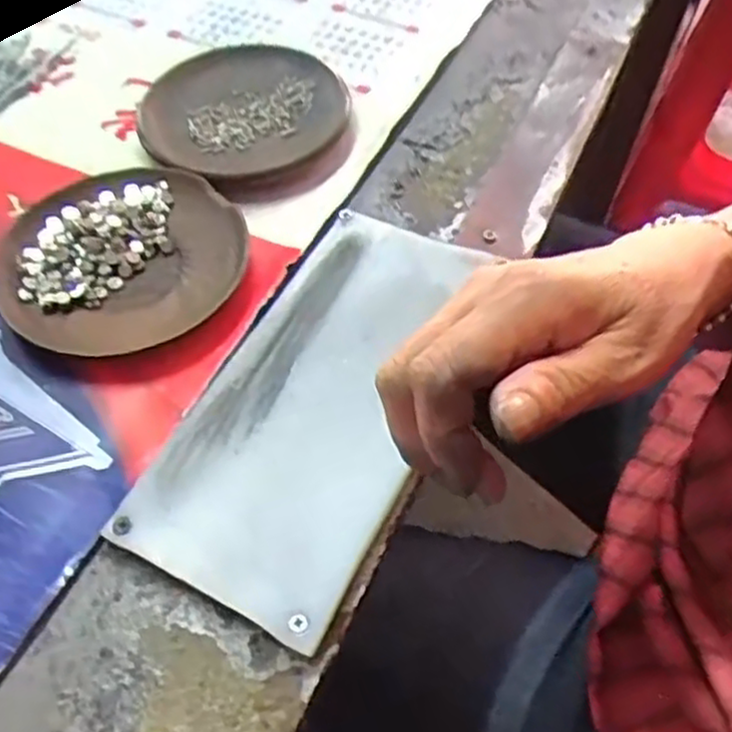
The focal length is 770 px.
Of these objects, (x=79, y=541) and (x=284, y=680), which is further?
(x=79, y=541)

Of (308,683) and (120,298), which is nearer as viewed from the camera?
(308,683)

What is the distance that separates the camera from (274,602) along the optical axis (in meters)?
0.275

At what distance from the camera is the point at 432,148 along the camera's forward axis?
42.6 cm

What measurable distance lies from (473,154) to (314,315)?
0.478ft

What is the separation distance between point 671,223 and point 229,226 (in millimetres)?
209

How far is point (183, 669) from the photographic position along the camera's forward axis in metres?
0.272

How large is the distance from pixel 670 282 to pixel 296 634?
0.583 feet

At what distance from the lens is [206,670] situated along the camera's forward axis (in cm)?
27.2

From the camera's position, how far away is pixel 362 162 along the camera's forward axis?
41.4 centimetres

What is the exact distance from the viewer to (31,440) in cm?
32.4

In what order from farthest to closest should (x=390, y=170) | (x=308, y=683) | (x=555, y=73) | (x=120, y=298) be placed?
(x=555, y=73)
(x=390, y=170)
(x=120, y=298)
(x=308, y=683)

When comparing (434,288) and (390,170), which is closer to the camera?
(434,288)

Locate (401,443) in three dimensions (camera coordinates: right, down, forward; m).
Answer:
(0.012, 0.027, 0.263)

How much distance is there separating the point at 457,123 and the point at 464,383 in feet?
0.817

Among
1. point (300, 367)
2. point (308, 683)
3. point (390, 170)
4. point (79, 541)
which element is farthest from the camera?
point (390, 170)

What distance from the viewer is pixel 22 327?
344mm

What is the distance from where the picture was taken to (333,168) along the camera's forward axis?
0.409 metres

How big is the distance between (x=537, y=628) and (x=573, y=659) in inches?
1.08

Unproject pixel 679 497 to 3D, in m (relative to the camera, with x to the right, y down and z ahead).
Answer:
(0.146, 0.061, 0.358)

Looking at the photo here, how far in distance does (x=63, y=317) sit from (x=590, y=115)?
30.4 cm

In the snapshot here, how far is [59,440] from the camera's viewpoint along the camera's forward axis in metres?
0.324

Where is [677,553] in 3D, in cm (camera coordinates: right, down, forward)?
(14.0, 8.4, 34.3)
